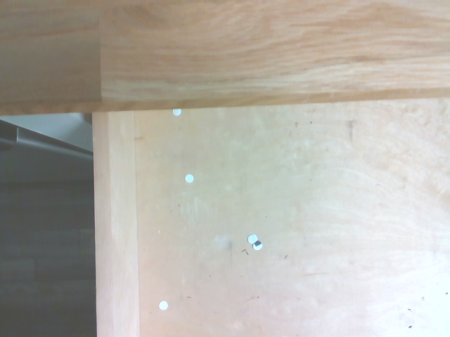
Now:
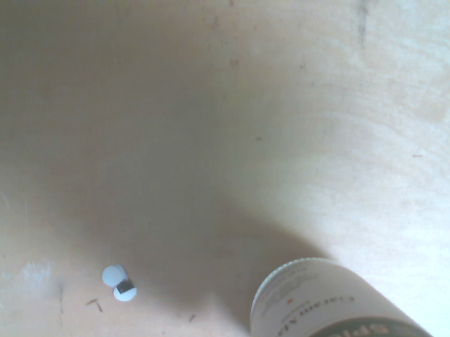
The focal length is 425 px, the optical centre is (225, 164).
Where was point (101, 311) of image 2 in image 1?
[248, 254]
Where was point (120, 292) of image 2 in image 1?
[256, 246]
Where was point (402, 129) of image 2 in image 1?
[370, 173]
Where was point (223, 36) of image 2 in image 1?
[294, 139]
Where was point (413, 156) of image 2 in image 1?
[376, 184]
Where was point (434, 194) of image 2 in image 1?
[386, 200]
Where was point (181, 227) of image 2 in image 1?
[279, 218]
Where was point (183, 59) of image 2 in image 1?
[278, 148]
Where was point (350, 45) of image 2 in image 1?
[346, 140]
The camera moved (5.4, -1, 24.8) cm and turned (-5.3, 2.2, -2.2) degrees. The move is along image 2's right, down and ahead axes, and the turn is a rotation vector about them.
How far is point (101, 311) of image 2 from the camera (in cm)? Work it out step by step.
In image 1: (248, 254)
Lens distortion: small
Without the rotation = (248, 254) rotated by (5.3, -2.2, 2.2) degrees = (229, 214)
Shift in x = 229 − 101 = 128 px
Pixels from centre = 229 − 225 = 4 px
Depth = (focal length × move right − pixels from centre × move ahead) ÷ shift = (425 × 5.4 − 4 × 24.8) ÷ 128 = (2295 − 99.2) ÷ 128 = 2195.8 ÷ 128 = 17.2 cm
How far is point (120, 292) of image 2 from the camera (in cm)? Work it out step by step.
In image 1: (256, 246)
Lens distortion: small
Without the rotation = (256, 246) rotated by (5.3, -2.2, 2.2) degrees = (237, 207)
Shift in x = 237 − 120 = 117 px
Pixels from centre = 237 − 225 = 12 px
Depth = (focal length × move right − pixels from centre × move ahead) ÷ shift = (425 × 5.4 − 12 × 24.8) ÷ 117 = (2295 − 297.6) ÷ 117 = 1997.4 ÷ 117 = 17.1 cm
